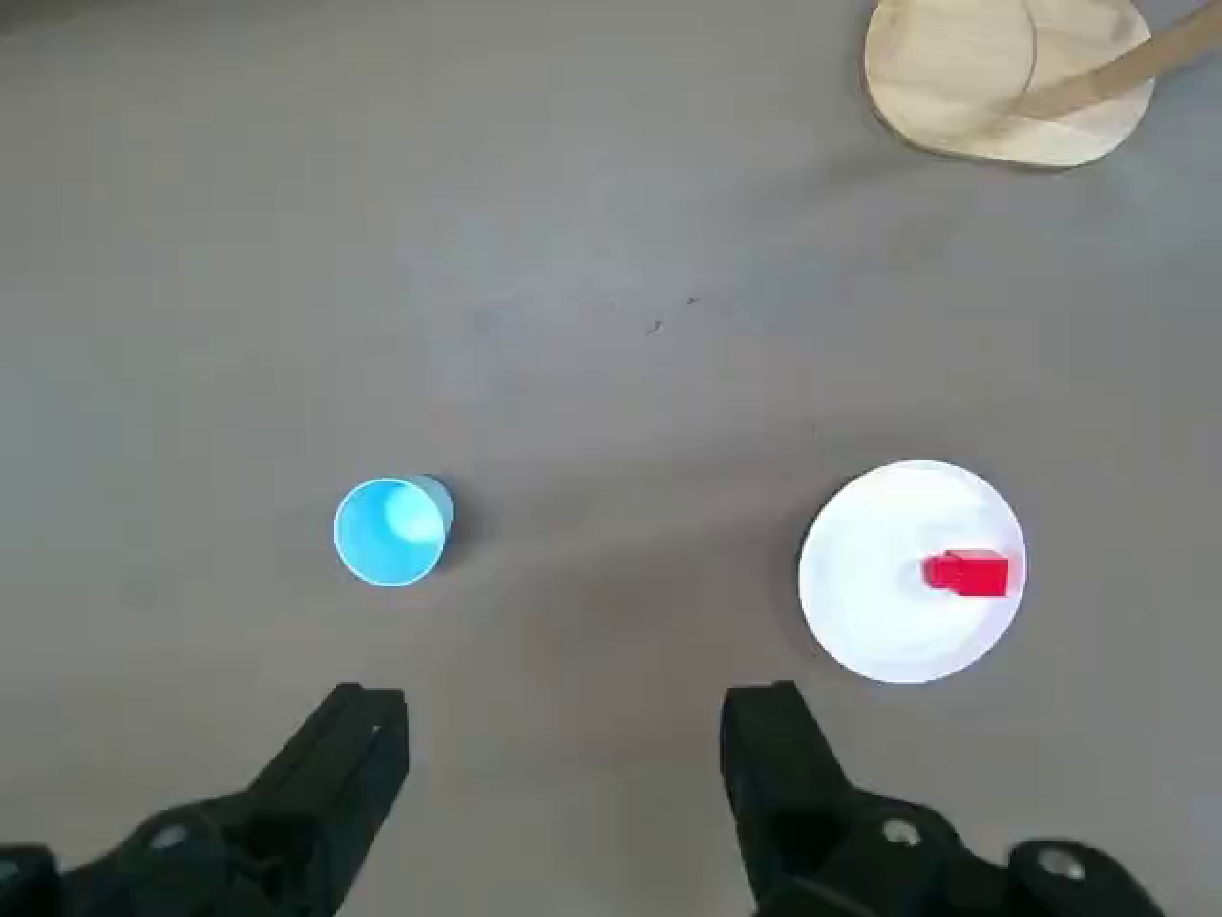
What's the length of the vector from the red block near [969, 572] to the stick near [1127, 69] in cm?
37.9 cm.
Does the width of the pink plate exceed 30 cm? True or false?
False.
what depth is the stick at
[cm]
52.1 cm.
